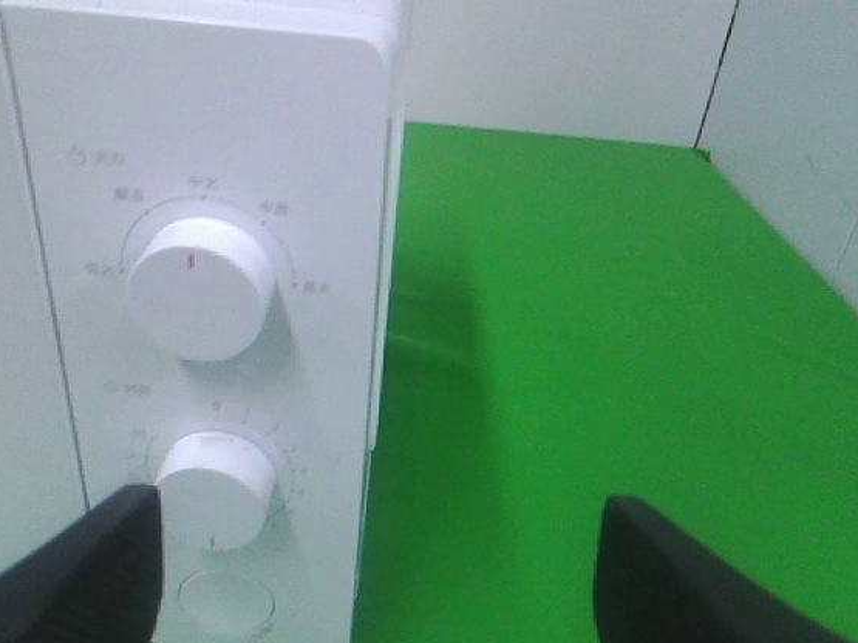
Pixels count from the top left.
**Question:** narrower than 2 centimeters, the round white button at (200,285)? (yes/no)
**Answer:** no

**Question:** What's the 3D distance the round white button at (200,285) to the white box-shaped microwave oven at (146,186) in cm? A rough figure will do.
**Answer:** 3 centimeters

